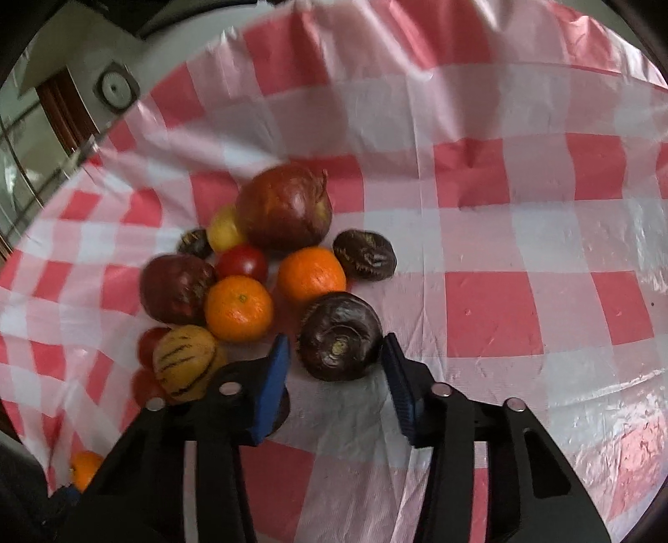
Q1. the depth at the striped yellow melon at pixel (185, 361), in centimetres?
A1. 10.8 centimetres

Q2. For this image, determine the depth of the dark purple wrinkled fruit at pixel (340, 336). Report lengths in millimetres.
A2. 112 millimetres

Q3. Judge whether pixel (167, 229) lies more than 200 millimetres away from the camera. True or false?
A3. true

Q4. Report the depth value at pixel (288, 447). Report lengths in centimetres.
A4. 10.7 centimetres

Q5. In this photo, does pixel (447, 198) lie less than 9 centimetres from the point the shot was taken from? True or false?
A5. false

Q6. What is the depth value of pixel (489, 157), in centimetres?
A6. 14.4 centimetres

